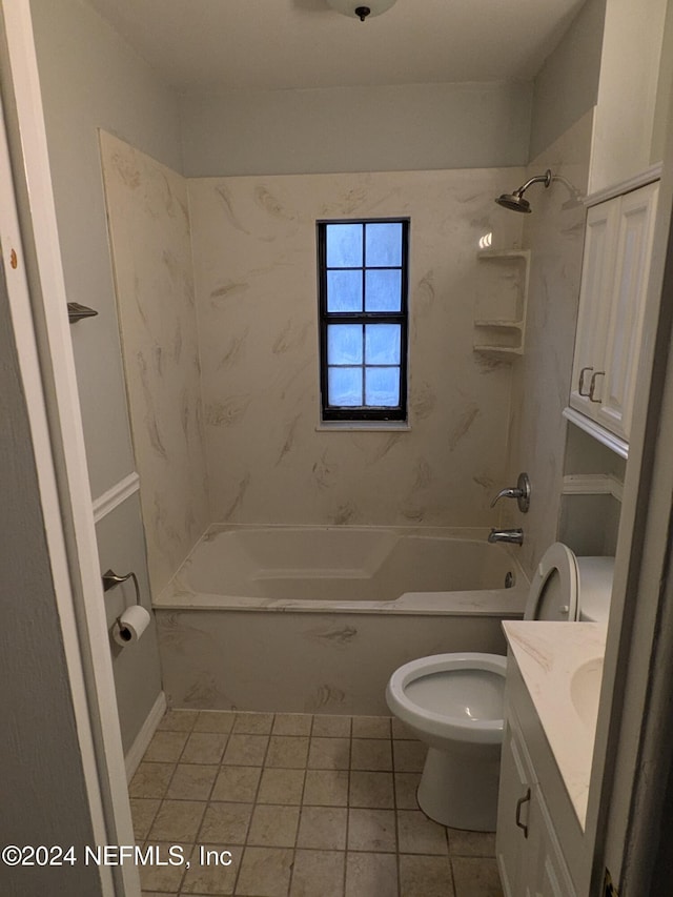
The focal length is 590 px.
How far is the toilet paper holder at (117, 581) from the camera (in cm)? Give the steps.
Edges: (102, 588), (139, 588)
Actual size ≈ 11.9 cm
Apparent size = 139 - 102 = 37 px
Distance = focal length × actual size / apparent size = 590 × 11.9 / 37 = 189.8 cm
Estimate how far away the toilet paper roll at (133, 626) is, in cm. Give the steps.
Edges: (147, 609), (114, 642)
Actual size ≈ 15.0 cm
Apparent size = √((147 - 114)² + (642 - 609)²) = 47 px
Distance = focal length × actual size / apparent size = 590 × 15.0 / 47 = 188.3 cm
